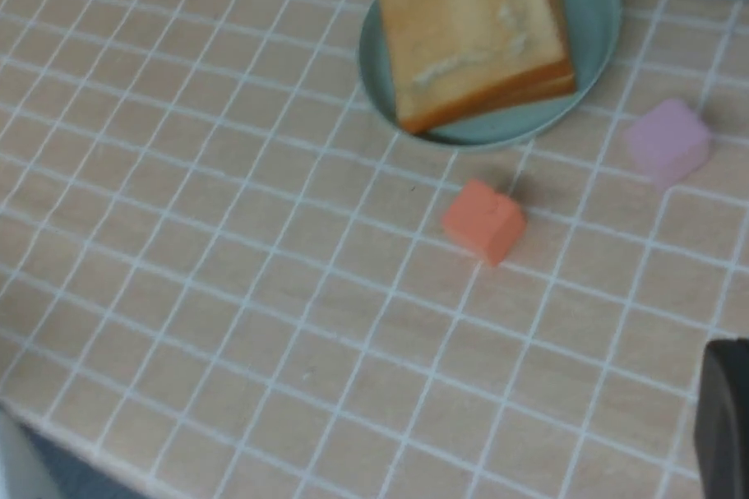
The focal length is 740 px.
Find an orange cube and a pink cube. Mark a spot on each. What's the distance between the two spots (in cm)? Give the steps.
Orange cube: at (484, 222), depth ~ 45.0 cm
Pink cube: at (667, 138), depth ~ 44.1 cm
Offset across the image ~ 11.8 cm
Depth offset = 45.0 - 44.1 = 0.9 cm
Total distance = sqrt(offset across the image**2 + depth offset**2) = sqrt(11.8**2 + 0.9**2) = 11.8 cm
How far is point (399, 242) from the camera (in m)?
0.50
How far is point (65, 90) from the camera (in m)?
0.64
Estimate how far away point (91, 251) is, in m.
0.56
